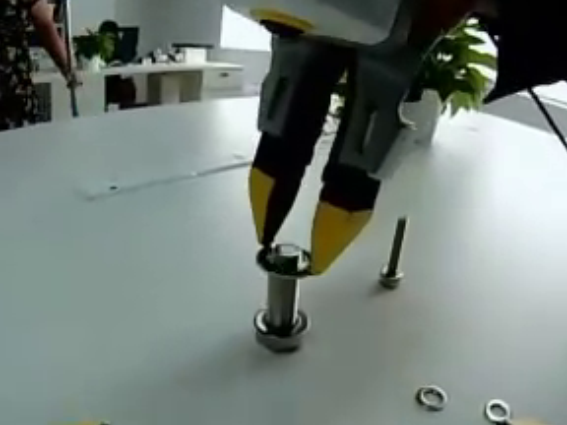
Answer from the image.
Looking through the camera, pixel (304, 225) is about 438 mm away.
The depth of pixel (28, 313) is 259 mm.
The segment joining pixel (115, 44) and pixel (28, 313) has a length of 3548 mm.
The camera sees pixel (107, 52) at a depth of 3030 mm.
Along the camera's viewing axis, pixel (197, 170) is 588 mm out.
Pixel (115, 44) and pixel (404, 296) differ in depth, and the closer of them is pixel (404, 296).
